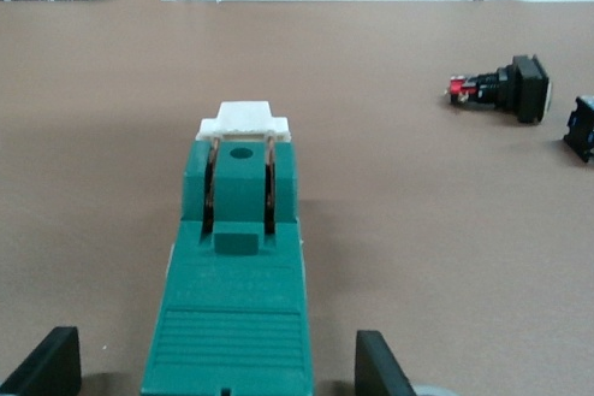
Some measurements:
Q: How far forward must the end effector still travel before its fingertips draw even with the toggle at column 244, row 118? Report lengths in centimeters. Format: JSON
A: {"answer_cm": 4.7}
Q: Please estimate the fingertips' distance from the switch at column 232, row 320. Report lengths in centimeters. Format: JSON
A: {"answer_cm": 3.9}
